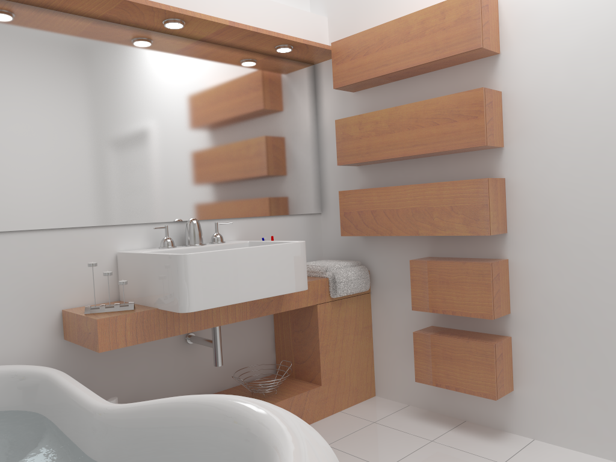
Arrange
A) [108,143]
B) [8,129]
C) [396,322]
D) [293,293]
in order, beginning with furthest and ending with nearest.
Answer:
[396,322] > [293,293] > [108,143] > [8,129]

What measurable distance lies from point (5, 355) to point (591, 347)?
2.30 metres

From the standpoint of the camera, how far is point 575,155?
2.15m

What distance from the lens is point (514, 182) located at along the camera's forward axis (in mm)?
2340

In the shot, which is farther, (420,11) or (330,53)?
(330,53)

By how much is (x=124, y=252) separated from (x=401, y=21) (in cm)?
165

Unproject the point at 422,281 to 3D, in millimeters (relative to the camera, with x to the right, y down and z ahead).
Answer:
(543, 241, 2527)

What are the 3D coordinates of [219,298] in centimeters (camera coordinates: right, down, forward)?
(-34, 26, 206)

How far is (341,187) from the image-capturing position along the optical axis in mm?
3086

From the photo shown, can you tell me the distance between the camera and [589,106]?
2.10 metres

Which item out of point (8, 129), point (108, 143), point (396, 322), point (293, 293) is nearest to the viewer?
point (8, 129)

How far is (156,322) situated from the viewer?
82.0 inches

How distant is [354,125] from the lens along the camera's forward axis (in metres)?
2.77

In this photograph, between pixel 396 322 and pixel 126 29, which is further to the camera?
pixel 396 322

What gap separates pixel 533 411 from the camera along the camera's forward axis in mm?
2342

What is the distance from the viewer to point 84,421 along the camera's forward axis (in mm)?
1458

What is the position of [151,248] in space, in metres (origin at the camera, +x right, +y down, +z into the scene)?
(-0.72, 0.08, 2.46)

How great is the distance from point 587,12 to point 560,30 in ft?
0.36

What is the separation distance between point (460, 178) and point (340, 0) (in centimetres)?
127

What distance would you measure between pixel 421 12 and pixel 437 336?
149cm

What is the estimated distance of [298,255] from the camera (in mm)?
2347

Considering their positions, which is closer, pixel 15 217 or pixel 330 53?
pixel 15 217

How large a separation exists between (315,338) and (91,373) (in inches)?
41.7
